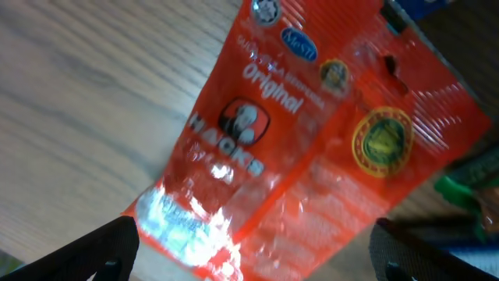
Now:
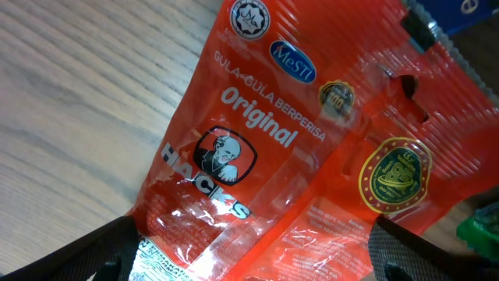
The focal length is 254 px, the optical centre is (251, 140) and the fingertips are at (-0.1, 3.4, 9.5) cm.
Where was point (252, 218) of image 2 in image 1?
[265, 173]
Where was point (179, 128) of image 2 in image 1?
[206, 100]
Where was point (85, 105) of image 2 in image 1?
[119, 87]
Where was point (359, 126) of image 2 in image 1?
[352, 97]
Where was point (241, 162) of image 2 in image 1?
[257, 126]
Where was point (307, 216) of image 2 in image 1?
[310, 172]
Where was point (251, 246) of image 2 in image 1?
[264, 198]
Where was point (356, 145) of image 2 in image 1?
[350, 113]
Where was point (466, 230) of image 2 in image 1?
[442, 185]
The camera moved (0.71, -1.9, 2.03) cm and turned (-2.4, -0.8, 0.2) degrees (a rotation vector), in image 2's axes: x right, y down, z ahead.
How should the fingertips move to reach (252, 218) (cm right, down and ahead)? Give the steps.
In image 1: (265, 173)
Lens distortion: small
With the camera's turn undone = (265, 173) rotated by (2.4, 0.8, -0.2) degrees = (269, 162)
Disparity in y = 162 − 218 = -56 px
Pixels from centre = 162 − 140 = 22 px
Depth = (focal length × move down − pixels from centre × move ahead) / disparity = (254 × (-1.9) − 22 × 2.03) / (-56) = (-482.6 − 44.66) / (-56) = -527.26 / (-56) = 9.4 cm
Right of the camera = (x − centre x) × depth / focal length = (252 − 251) × 9.4 / 254 = 0.0 cm
Down from the camera = (y − centre y) × depth / focal length = (218 − 140) × 9.4 / 254 = 2.9 cm
Offset = (right, down, depth) − fingertips = (0.0, 2.9, 9.4) − (-0.1, 3.4, 9.5) = (0.1, -0.5, -0.1) cm
Is that point where the fingertips would close? yes
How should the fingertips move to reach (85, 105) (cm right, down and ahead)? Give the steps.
In image 1: (119, 87)
Lens distortion: small
With the camera's turn undone = (119, 87) rotated by (2.4, 0.8, -0.2) degrees = (122, 77)
Disparity in x = 122 − 85 = 37 px
Pixels from centre = 122 − 251 = -129 px
Depth = (focal length × move right − pixels from centre × move ahead) / disparity = (254 × 0.71 − (-129) × 2.03) / 37 = (180.34 − (-261.87)) / 37 = 442.21 / 37 = 12.0 cm
Right of the camera = (x − centre x) × depth / focal length = (85 − 251) × 12.0 / 254 = -7.8 cm
Down from the camera = (y − centre y) × depth / focal length = (105 − 140) × 12.0 / 254 = -1.7 cm
Offset = (right, down, depth) − fingertips = (-7.8, -1.7, 12.0) − (-0.1, 3.4, 9.5) = (-7.7, -5.1, 2.5) cm
Is that point where the fingertips would close? no
